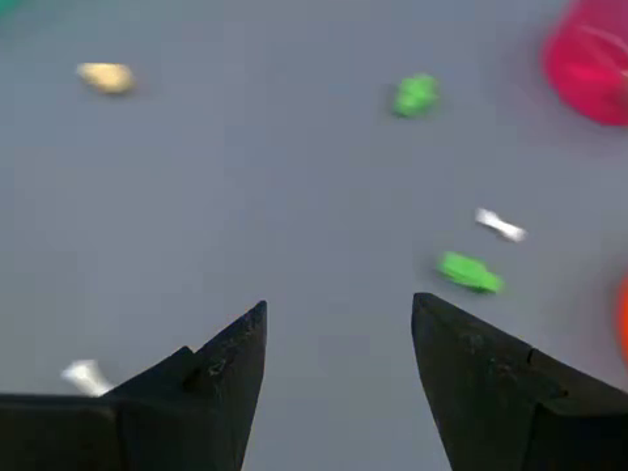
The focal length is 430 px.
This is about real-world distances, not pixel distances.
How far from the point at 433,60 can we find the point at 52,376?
0.312m

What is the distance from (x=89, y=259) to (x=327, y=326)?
0.129 meters

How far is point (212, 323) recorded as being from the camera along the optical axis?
213 mm

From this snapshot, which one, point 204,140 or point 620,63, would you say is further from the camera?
point 620,63

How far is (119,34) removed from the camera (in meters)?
0.267

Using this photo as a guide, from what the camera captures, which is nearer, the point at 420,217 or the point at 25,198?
the point at 25,198

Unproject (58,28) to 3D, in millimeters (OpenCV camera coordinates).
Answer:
(-163, -132, 259)

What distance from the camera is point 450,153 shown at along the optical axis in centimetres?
28.6

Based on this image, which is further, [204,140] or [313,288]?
[204,140]

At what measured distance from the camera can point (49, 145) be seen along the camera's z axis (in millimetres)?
230

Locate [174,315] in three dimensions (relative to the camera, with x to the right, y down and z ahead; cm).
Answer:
(-7.1, 4.1, 21.0)

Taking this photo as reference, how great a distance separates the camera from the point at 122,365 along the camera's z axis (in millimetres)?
197

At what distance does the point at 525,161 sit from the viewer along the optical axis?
11.68 inches

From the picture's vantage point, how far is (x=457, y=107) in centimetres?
30.3

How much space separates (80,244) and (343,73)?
19.9 cm

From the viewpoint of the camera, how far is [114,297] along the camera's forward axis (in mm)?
207

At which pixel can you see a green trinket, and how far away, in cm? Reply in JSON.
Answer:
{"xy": [470, 272], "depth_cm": 24.0}

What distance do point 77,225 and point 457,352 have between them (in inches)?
8.10
